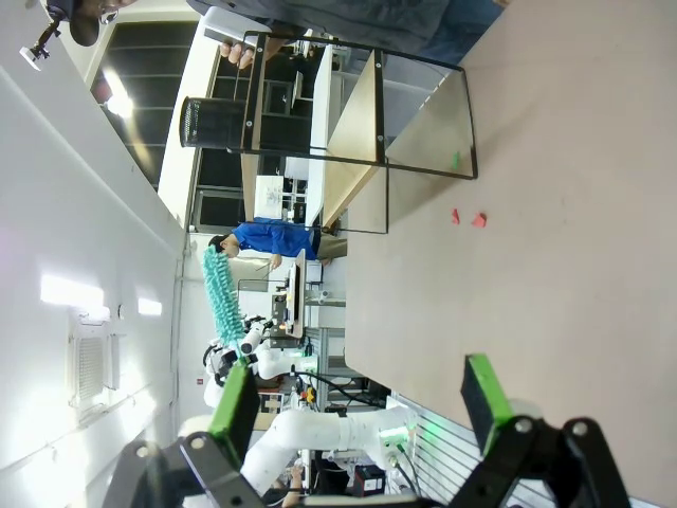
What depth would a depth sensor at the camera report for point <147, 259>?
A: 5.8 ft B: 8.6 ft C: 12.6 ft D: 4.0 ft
C
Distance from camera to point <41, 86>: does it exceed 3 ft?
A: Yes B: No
A
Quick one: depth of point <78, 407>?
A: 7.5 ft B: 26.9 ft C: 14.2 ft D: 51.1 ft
A
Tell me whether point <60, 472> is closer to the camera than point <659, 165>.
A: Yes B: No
B
